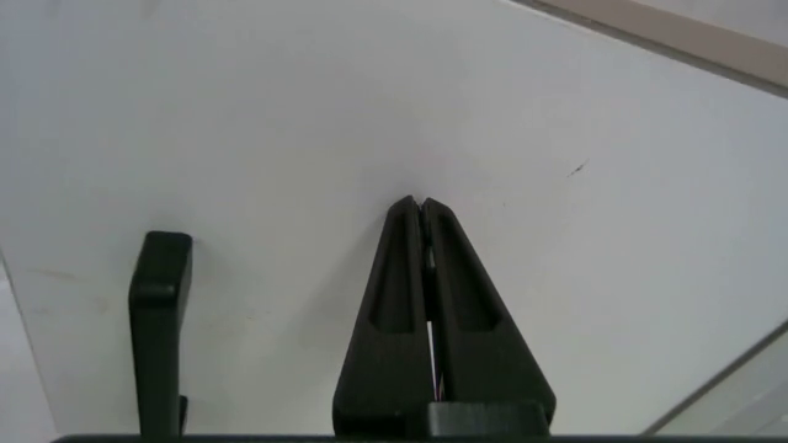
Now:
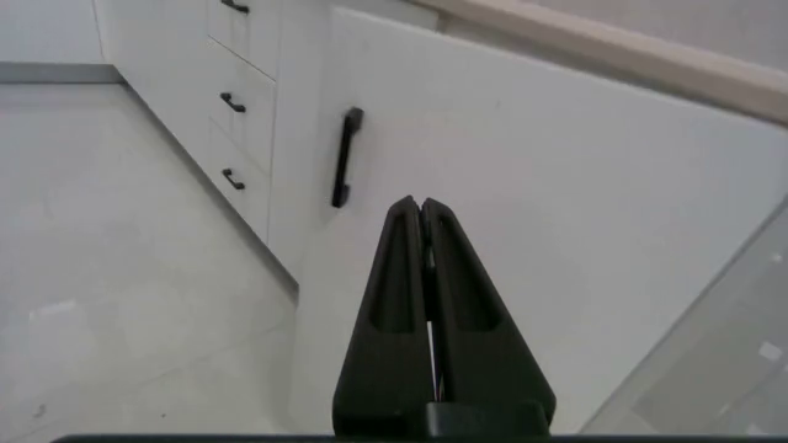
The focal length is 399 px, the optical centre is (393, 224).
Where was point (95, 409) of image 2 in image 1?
out of view
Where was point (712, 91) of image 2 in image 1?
out of view
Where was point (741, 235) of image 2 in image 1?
out of view
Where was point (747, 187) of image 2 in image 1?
out of view
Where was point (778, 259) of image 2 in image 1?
out of view
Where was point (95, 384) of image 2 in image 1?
out of view
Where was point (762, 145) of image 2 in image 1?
out of view
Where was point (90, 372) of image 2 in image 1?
out of view
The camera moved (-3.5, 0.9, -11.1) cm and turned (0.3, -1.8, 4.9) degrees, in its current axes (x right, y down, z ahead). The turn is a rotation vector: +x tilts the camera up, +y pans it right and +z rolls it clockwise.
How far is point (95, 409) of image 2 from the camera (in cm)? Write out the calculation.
In image 1: out of view, so can't triangulate
Depth by eye ≈ 73.8 cm
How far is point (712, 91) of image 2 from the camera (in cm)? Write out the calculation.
In image 1: out of view, so can't triangulate
Depth by eye ≈ 32.8 cm
